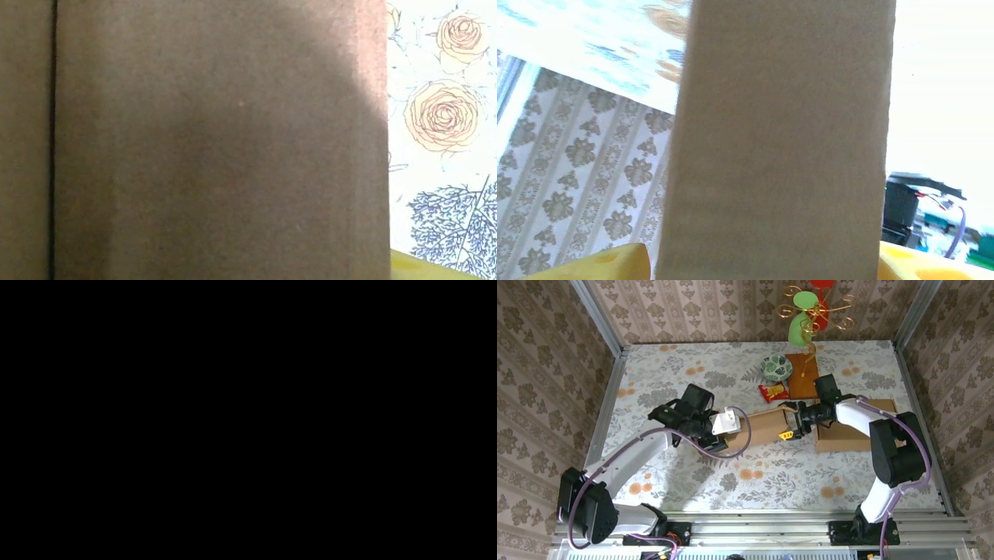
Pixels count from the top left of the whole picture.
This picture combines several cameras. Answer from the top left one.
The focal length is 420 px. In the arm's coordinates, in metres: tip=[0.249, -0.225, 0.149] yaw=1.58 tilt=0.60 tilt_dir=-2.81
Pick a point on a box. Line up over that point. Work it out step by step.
Box: at (190, 114)
Going straight down, the gripper lands at: (222, 267)
Gap right in the image ≈ 0.003 m
Gap up in the image ≈ 0.031 m
Image right, in the arm's axes = (cos(yaw), sin(yaw)) = (cos(1.58), sin(1.58)) = (-0.009, 1.000)
Image up, in the arm's axes = (-sin(yaw), cos(yaw)) = (-1.000, -0.009)
Move = gap right × image right + gap up × image up = 0.003 × (-0.009, 1.000) + 0.031 × (-1.000, -0.009) = (-0.031, 0.003) m
New position = tip + move = (0.249, -0.225) + (-0.031, 0.003) = (0.218, -0.222) m
Distance to move = √((-0.031)² + 0.003²) = 0.031 m
Already lined up (within 0.02 m)? 0.031 ≥ 0.02, so no
